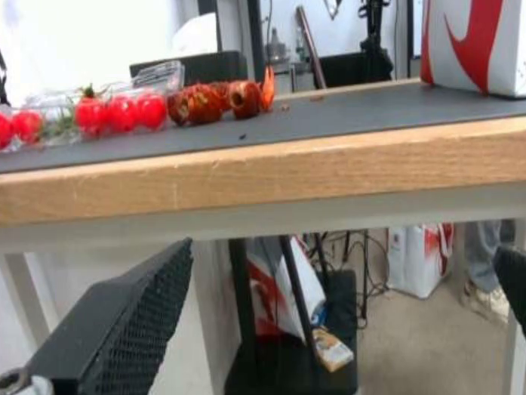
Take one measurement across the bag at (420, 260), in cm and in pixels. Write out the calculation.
Actual size ≈ 28.5 cm
Edges: (388, 260), (448, 260)
Apparent size = 448 - 388 = 60 px
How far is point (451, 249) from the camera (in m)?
1.765
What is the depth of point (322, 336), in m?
1.296
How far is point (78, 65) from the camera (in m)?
0.897
